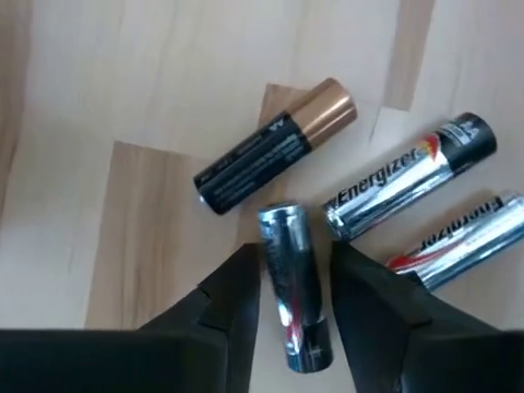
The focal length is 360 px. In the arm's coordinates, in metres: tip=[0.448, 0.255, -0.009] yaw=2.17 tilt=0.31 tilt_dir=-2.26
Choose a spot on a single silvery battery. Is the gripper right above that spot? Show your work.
Single silvery battery: pixel (290, 277)
Spot straight below the gripper: (292, 259)
Error right in the image ~ 0.000 m
Error up in the image ~ 0.000 m
Image right, in the arm's axes = (cos(yaw), sin(yaw)) = (cos(2.17), sin(2.17)) = (-0.564, 0.826)
Image up, in the arm's axes = (-sin(yaw), cos(yaw)) = (-0.826, -0.564)
Move = error right * image right + error up * image up = 0.000 * (-0.564, 0.826) + 0.000 * (-0.826, -0.564) = (0.000, 0.000) m
Target = tip + move = (0.448, 0.255) + (0.000, 0.000) = (0.448, 0.255) m
Distance to move = sqrt(0.000**2 + 0.000**2) = 0.000 m
Lined up (within 0.02 m)? 0.000 < 0.02, so yes
